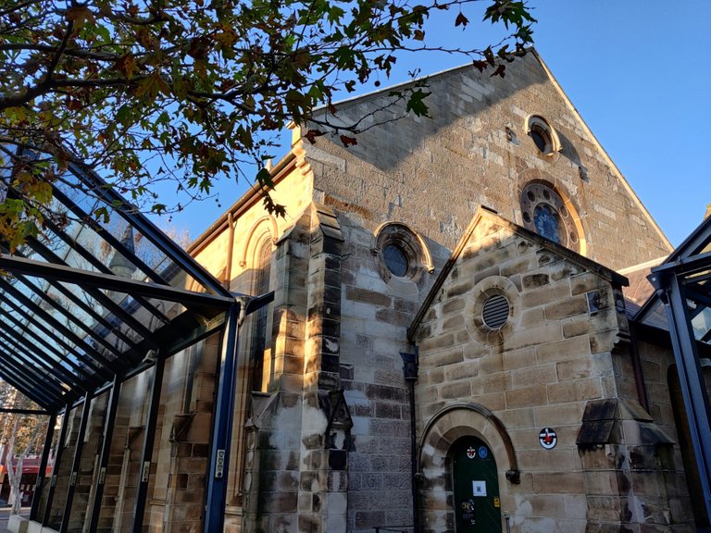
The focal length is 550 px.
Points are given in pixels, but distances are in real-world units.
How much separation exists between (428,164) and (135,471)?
11.8 meters

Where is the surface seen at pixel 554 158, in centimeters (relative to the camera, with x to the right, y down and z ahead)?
(628, -341, 1734)

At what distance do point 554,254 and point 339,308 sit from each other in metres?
3.88

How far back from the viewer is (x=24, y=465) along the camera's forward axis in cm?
4572

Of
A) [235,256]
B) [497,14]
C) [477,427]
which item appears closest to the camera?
[497,14]

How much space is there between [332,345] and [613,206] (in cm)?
1284

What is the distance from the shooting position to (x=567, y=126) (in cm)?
1847

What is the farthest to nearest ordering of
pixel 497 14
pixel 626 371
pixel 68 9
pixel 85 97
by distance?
pixel 626 371, pixel 85 97, pixel 497 14, pixel 68 9

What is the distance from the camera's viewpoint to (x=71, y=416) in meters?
20.4

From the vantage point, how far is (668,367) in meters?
8.47

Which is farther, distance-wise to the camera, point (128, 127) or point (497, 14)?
point (128, 127)

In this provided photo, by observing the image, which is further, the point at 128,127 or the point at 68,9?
the point at 128,127

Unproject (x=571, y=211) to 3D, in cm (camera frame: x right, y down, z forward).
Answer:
(668, -170, 1695)

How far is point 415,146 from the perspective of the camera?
13305 millimetres

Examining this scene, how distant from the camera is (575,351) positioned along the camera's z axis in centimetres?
788

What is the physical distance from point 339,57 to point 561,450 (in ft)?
19.8

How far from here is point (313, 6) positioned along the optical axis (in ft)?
16.5

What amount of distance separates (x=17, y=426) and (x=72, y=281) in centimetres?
3188

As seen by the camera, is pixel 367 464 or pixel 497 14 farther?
pixel 367 464

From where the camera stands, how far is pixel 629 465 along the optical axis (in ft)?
22.3

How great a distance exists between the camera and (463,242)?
399 inches

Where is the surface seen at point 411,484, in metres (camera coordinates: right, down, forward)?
(1.04, 4.04, 10.17)

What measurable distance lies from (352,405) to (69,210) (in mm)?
5695
